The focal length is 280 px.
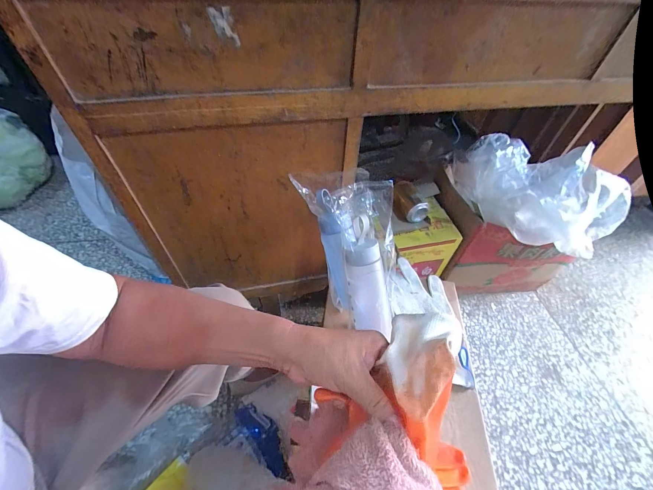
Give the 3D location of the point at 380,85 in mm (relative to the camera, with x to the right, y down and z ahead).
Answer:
(79, -235, 417)

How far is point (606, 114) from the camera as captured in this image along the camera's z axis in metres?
0.90

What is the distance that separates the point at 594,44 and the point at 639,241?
1317mm

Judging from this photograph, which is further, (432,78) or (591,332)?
(591,332)

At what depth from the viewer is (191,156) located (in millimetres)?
416

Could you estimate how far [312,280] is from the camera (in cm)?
72.9

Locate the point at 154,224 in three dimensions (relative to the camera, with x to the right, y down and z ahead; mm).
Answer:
(-292, -34, 480)

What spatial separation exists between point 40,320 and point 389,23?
480mm

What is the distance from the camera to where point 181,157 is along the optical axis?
41.2cm

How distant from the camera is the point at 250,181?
46.6 centimetres

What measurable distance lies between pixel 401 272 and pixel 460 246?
259 millimetres

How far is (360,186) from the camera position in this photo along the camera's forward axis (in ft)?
1.58

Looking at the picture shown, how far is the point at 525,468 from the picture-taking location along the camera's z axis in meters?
0.66

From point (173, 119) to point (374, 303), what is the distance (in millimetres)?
399

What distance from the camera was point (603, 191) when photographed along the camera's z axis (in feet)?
2.00

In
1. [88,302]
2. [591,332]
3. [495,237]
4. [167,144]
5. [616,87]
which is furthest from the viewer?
[591,332]

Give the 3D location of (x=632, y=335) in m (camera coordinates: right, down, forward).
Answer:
(1.005, 0.298, 0.932)

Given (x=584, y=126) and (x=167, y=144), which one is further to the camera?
(x=584, y=126)

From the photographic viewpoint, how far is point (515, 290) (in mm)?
991

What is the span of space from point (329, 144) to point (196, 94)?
0.20 metres

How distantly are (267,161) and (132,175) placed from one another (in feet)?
0.63

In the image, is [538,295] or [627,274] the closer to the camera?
[538,295]

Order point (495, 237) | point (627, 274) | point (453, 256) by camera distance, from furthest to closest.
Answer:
point (627, 274), point (453, 256), point (495, 237)
